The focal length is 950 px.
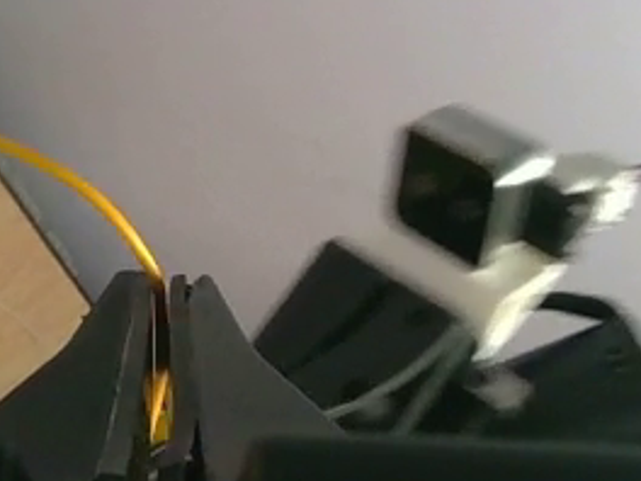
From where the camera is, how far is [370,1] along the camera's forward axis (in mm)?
837

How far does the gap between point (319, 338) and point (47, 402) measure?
0.700ft

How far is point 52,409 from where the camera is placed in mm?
86

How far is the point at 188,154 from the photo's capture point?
0.914 m

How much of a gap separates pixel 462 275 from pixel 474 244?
0.014m

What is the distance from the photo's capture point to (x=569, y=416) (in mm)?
346

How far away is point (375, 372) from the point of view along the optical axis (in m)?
0.293

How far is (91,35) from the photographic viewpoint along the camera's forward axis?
90.5 cm

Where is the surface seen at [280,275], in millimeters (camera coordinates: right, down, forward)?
(-40, 33, 921)

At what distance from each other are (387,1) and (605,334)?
53.1cm

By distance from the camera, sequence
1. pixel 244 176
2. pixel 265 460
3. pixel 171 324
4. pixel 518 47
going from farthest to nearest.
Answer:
pixel 244 176 > pixel 518 47 > pixel 171 324 > pixel 265 460

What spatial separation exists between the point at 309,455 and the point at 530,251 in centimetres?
31.2

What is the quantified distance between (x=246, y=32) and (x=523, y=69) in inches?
9.58

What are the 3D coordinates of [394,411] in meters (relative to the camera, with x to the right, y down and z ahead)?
(0.021, 0.052, 0.300)

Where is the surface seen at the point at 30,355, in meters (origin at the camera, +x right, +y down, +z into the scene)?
(-0.249, 0.100, 0.796)

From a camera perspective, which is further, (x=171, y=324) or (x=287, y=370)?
(x=287, y=370)

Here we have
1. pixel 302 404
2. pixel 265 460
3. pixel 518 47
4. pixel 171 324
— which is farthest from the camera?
pixel 518 47

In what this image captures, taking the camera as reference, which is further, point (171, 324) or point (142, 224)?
point (142, 224)

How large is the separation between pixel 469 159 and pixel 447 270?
4.3cm

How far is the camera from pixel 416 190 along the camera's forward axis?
33.3 centimetres

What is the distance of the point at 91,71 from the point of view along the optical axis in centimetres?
91.5

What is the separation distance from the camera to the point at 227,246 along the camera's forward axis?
93.1cm

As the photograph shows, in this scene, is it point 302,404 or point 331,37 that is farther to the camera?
point 331,37
